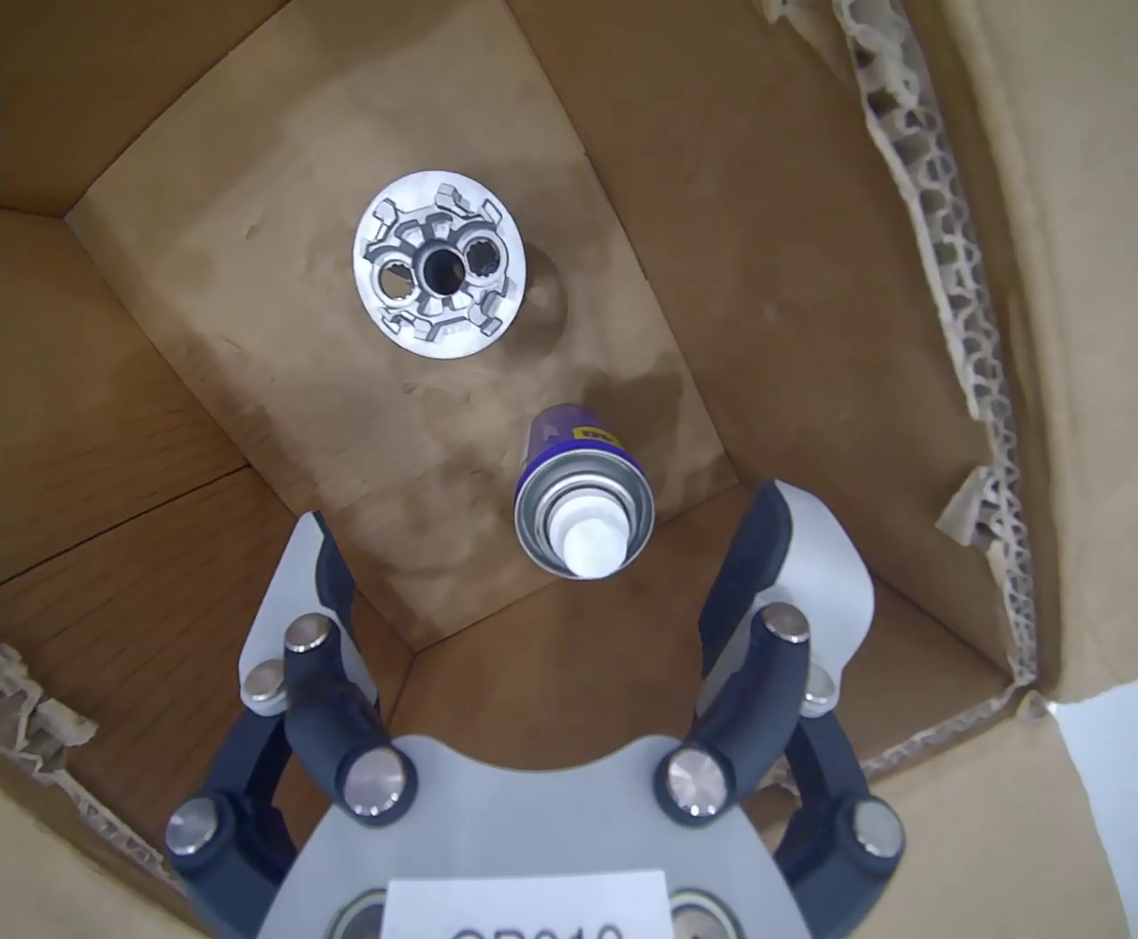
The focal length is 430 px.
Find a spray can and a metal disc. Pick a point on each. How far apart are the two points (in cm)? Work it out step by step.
Spray can: pixel (575, 481), depth ≈ 12.1 cm
Metal disc: pixel (439, 265), depth ≈ 14.4 cm
Gap across the image ≈ 8.6 cm
Depth gap = 14.4 − 12.1 = 2.3 cm
Distance = √(gap across the image² + depth gap²) = √(8.6² + 2.3²) = 8.9 cm
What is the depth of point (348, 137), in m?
0.173
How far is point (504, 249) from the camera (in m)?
0.142
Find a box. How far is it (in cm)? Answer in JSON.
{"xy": [133, 429], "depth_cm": 17.1}
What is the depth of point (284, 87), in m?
0.165
